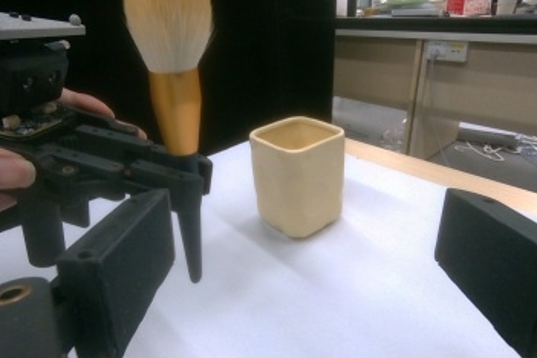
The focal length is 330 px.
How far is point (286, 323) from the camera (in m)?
0.276
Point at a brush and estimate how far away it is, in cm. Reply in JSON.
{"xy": [175, 98], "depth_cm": 16.2}
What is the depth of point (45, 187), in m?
0.171
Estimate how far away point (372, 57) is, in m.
1.699
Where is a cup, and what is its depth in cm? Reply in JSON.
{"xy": [297, 176], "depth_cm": 32.3}
